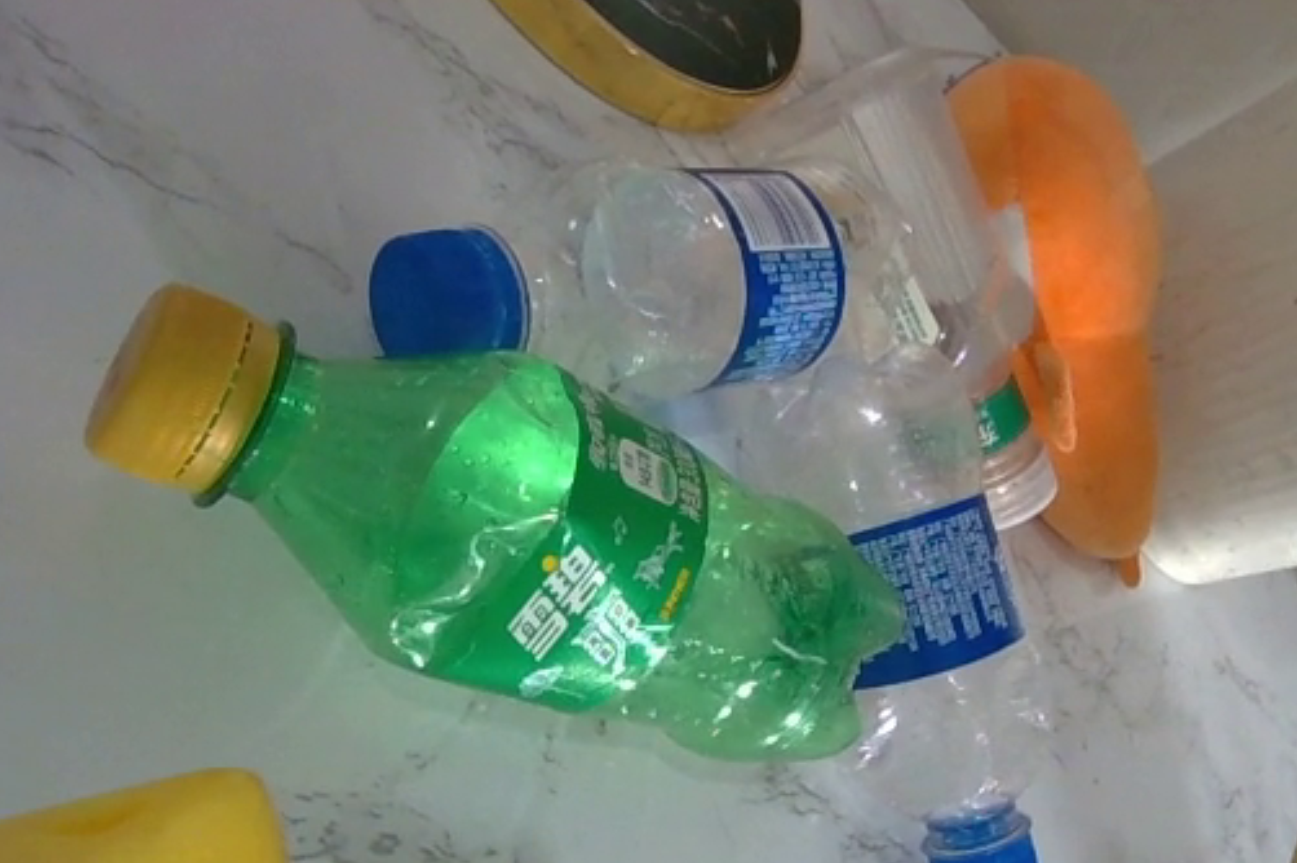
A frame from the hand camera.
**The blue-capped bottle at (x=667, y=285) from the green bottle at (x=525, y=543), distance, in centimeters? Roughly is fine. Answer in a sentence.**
The blue-capped bottle at (x=667, y=285) and the green bottle at (x=525, y=543) are 8 cm apart.

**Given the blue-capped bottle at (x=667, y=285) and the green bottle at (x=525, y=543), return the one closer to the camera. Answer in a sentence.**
Comparing the blue-capped bottle at (x=667, y=285) and the green bottle at (x=525, y=543), the smaller distance from the camera belongs to the green bottle.

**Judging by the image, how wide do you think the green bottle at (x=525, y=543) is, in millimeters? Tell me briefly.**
Edge to edge, the green bottle at (x=525, y=543) spans 58 mm.

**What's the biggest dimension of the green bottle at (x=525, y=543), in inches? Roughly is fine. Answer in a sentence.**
Measured along its longest side, the green bottle at (x=525, y=543) is about 6 in.

